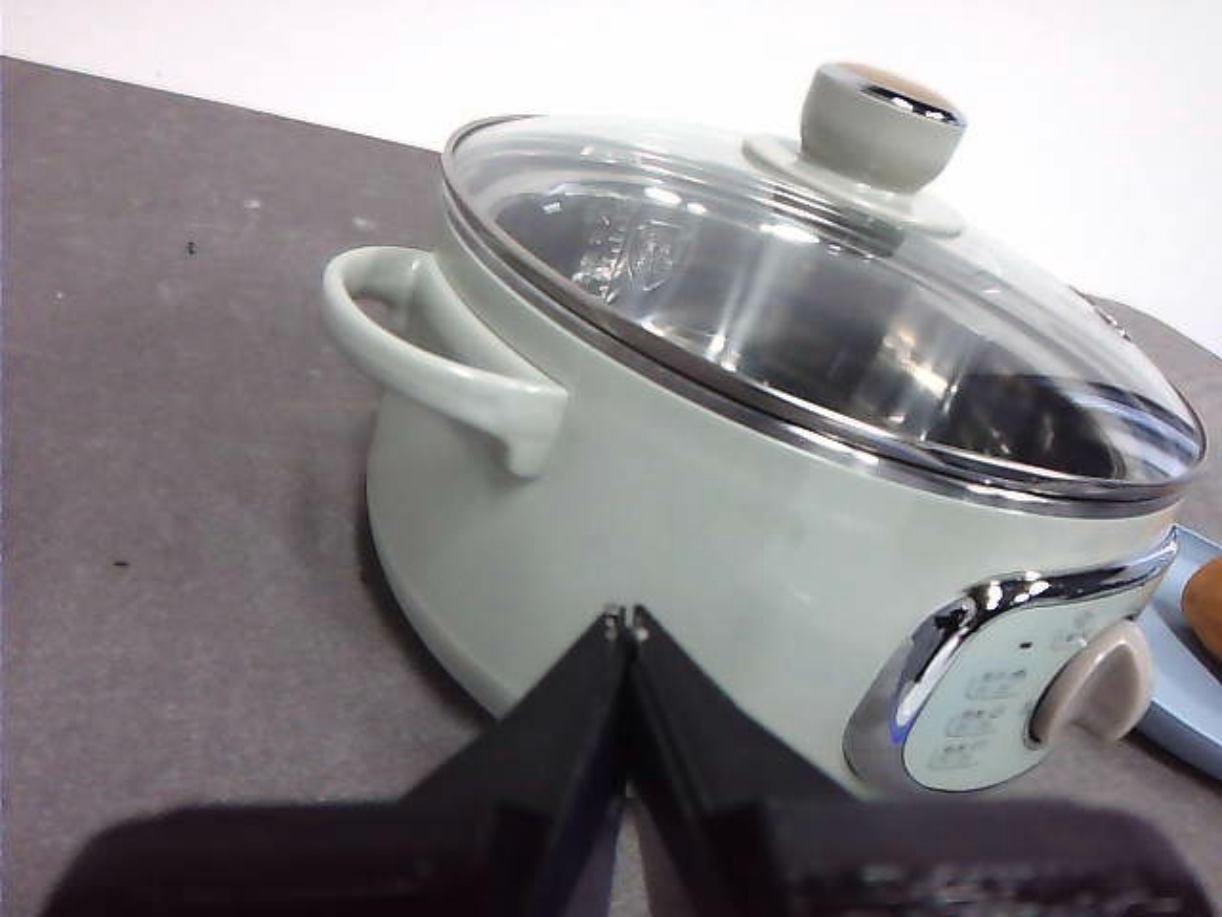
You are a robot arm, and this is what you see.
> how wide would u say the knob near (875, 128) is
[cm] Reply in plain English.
The width of the knob near (875, 128) is 4.3 centimetres.
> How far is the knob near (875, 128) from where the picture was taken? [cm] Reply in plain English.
The knob near (875, 128) appears at a camera distance of 23.3 centimetres.
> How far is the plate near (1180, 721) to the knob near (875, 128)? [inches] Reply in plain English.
The segment joining the plate near (1180, 721) and the knob near (875, 128) has a length of 10.6 inches.
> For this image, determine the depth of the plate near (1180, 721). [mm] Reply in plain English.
The plate near (1180, 721) lies at roughly 345 millimetres from the camera.
